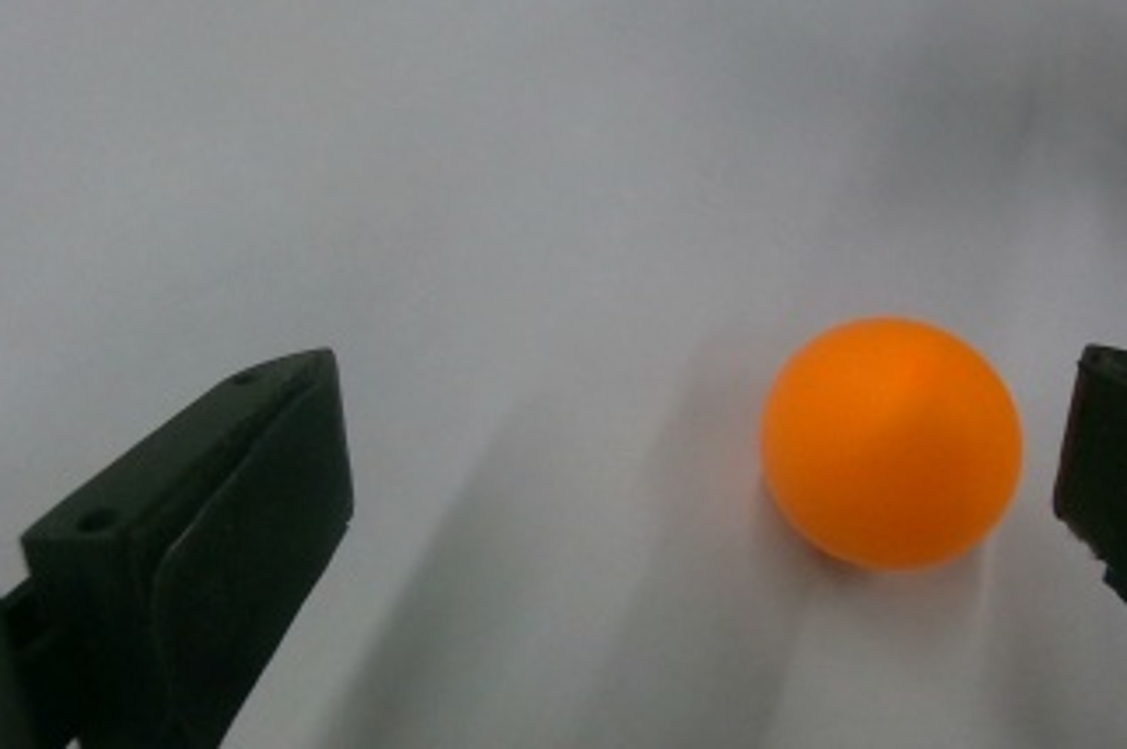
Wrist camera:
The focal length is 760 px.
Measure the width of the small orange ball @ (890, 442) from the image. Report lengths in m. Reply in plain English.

The span of the small orange ball @ (890, 442) from edge to edge is 0.038 metres.

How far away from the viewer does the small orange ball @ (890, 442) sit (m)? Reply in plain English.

The distance from the camera to the small orange ball @ (890, 442) comes out to 0.108 metres.

